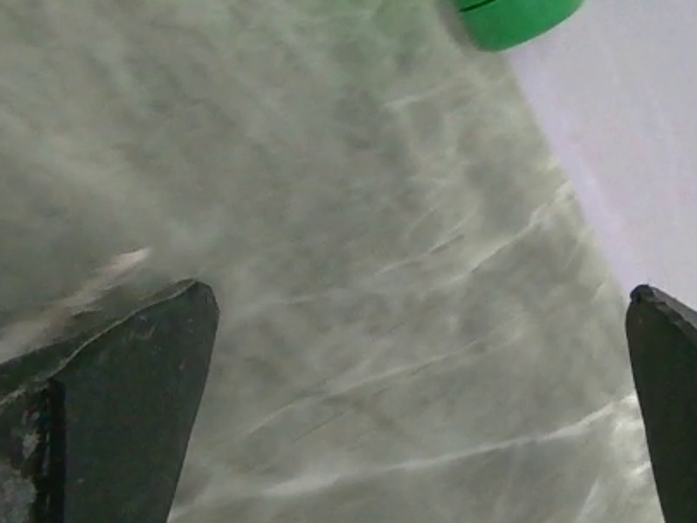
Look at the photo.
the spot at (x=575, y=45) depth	8.1 inches
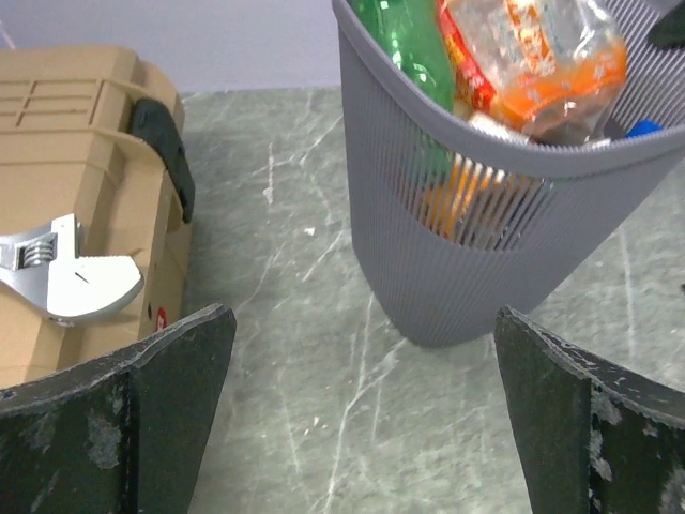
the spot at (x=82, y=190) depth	12.3 inches
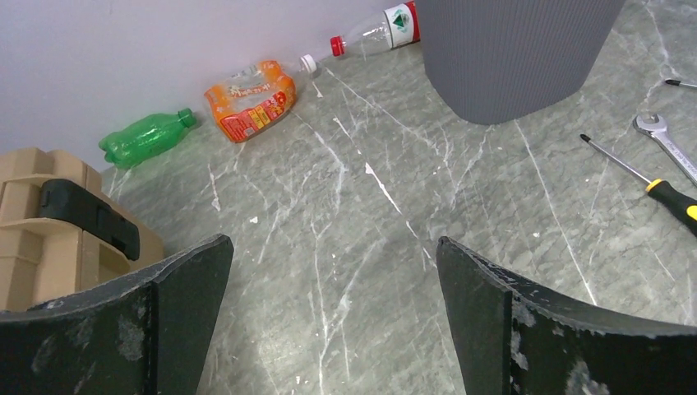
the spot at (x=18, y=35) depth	18.9 inches
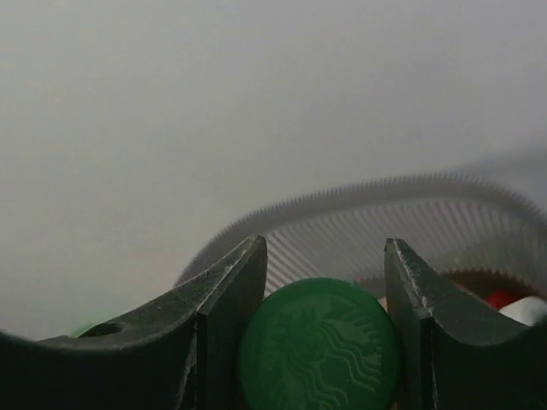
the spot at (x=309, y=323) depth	3.9 inches
